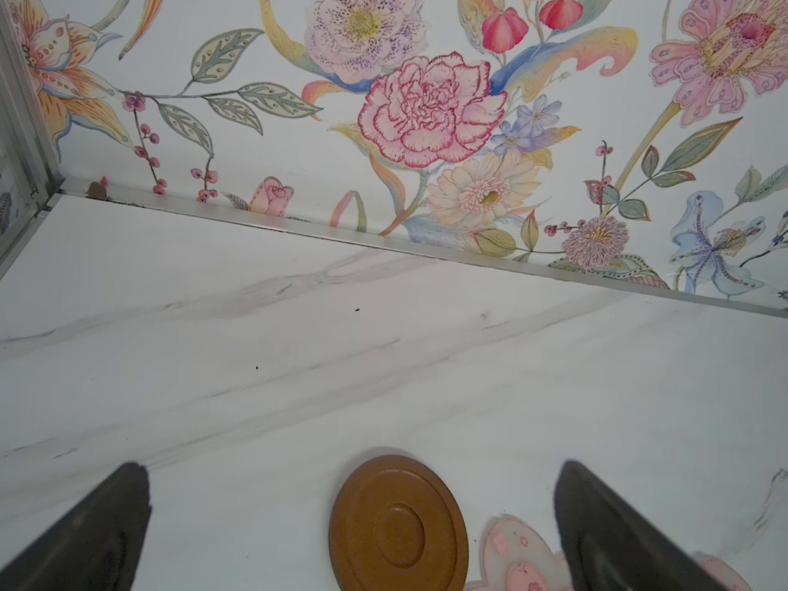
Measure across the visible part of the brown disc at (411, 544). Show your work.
True size ~ 10.8 cm
Edges: (329, 544), (467, 544)
Size in pixels = 467 - 329 = 138 px
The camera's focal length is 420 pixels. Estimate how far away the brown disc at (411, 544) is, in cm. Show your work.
Distance = focal length * true size / size in pixels = 420 * 10.8 / 138 = 32.9 cm
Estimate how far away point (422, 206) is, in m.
0.553
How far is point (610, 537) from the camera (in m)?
0.076
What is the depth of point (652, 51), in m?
0.424
